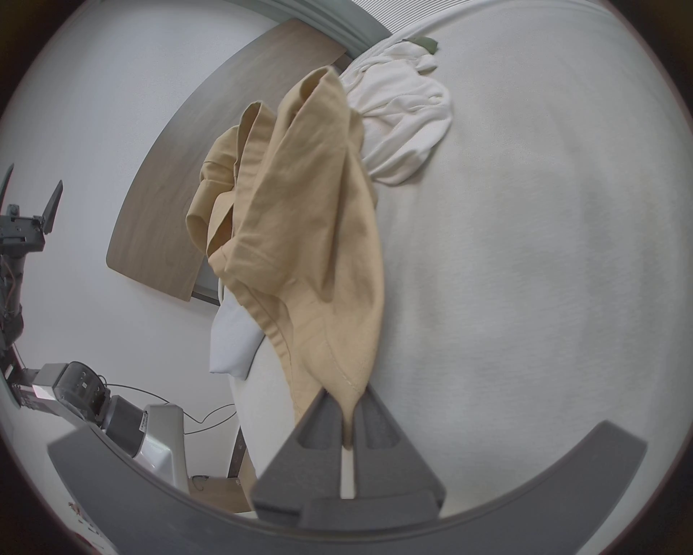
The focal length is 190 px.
How far apart are the surface at (481, 214) and the surface at (265, 364) in real space, point to point? I need it in cm. Format: JSON
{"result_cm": 20.5}
Tell me if the surface at (454, 358) is beyond 8 cm from the camera. Format: JSON
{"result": false}
Estimate how far from the lens the surface at (449, 292) is. I need it in cm. Format: JSON
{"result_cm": 7.2}
What's the range from the camera to the surface at (463, 189)? I need it in cm. Format: JSON
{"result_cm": 8.1}
Work out which of the surface at (481, 249) and the surface at (213, 139) is closer to the camera. Format: JSON
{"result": "surface at (481, 249)"}
What is the depth value of the surface at (265, 364)? I need it in cm. Format: JSON
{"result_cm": 16.7}
The surface at (481, 214): less than 4 cm from camera? Format: JSON
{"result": false}
